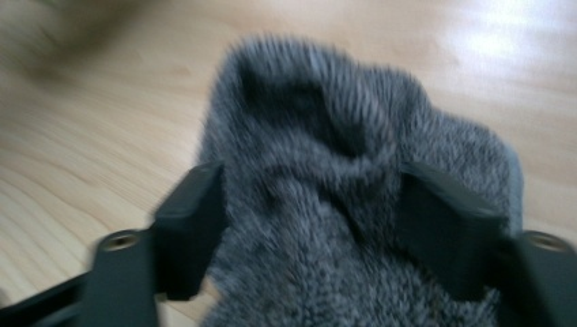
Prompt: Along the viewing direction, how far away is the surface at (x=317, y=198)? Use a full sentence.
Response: In camera coordinates, the surface at (x=317, y=198) has a depth of 4.4 inches.

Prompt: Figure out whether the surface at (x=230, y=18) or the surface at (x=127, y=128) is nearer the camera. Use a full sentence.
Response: Looking at the surface at (x=127, y=128) and the surface at (x=230, y=18), the camera sits closer to the surface at (x=127, y=128).

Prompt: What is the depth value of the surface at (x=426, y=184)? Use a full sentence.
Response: Looking through the camera, the surface at (x=426, y=184) is about 3.1 inches away.

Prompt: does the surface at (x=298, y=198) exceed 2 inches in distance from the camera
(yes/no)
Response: yes

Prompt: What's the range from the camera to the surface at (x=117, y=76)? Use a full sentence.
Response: The surface at (x=117, y=76) appears at a camera distance of 8.5 inches.

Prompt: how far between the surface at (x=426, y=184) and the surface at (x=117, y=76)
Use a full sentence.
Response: Measured point to point, the surface at (x=426, y=184) and the surface at (x=117, y=76) are 8.8 inches apart.

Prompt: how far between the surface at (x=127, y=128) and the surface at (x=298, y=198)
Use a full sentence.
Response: distance from the surface at (x=127, y=128) to the surface at (x=298, y=198) is roughly 5.4 inches

